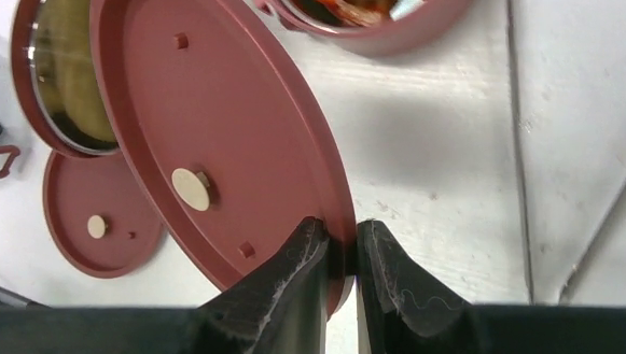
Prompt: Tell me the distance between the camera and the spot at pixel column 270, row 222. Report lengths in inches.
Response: 6.8 inches

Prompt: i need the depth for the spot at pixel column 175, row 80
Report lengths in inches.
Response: 7.0 inches

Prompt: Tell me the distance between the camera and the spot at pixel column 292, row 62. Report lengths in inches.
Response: 4.8 inches

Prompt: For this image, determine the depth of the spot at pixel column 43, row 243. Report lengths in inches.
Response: 19.2 inches

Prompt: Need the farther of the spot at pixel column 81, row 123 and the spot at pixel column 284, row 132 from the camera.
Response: The spot at pixel column 81, row 123

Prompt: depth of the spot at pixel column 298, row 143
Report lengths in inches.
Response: 5.4 inches

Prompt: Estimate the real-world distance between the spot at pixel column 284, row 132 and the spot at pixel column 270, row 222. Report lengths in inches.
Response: 1.8 inches

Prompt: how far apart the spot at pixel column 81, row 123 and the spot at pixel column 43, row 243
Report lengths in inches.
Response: 8.7 inches

